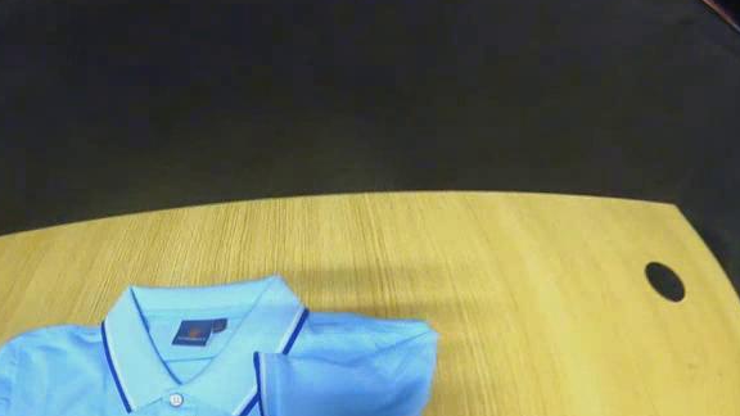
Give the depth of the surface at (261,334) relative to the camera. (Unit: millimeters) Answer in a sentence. Seen from the camera, the surface at (261,334) lies at a depth of 267 mm.
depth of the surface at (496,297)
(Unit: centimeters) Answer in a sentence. Looking through the camera, the surface at (496,297) is about 32.3 cm away.
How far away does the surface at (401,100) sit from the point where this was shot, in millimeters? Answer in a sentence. The distance from the camera to the surface at (401,100) is 338 mm.
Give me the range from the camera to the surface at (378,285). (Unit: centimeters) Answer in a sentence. The distance from the camera to the surface at (378,285) is 33.0 cm.
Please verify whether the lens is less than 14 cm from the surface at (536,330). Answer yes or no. no
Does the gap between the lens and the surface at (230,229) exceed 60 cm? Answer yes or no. no
